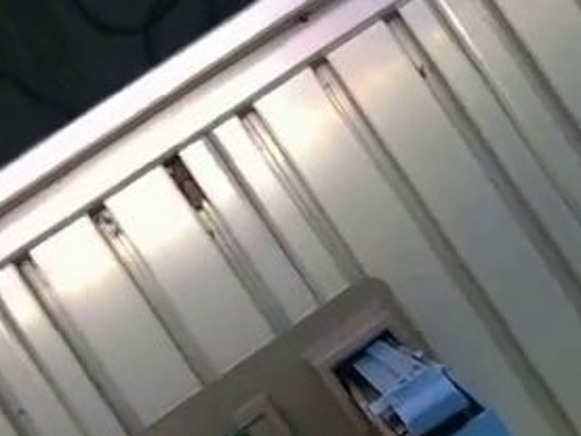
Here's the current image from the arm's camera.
Prompt: Tell me the distance from the camera to the spot at (70, 87). No need to be exact. Spell it out.
Response: One hundred twenty-two centimetres

Prompt: How distant is the spot at (196, 384) from the spot at (81, 348)? No need to be exact. Spell it out.
Response: Five centimetres

Prompt: Which sits closer to the camera, the spot at (125, 340) or the spot at (497, 424), in this frame?
Response: The spot at (497, 424)

Prompt: The spot at (497, 424) and the spot at (125, 340): distance? No need to be exact. Spell it out.
Response: Twenty centimetres

Prompt: Find the distance between the spot at (506, 411) and the spot at (70, 87). No need to be exact. Spell it out.
Response: Ninety-eight centimetres

